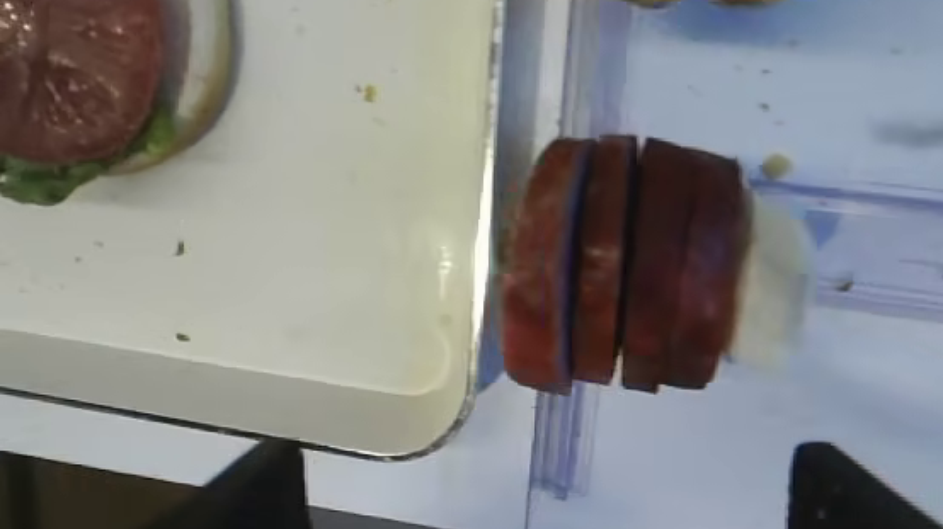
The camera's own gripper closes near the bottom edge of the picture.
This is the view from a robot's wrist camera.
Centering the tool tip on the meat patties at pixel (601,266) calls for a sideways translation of 1.2 cm right.
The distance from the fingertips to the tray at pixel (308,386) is 17.0 cm.
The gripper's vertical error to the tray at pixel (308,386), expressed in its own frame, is 5.9 cm down.
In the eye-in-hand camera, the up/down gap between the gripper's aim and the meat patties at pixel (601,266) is 0.9 cm up.
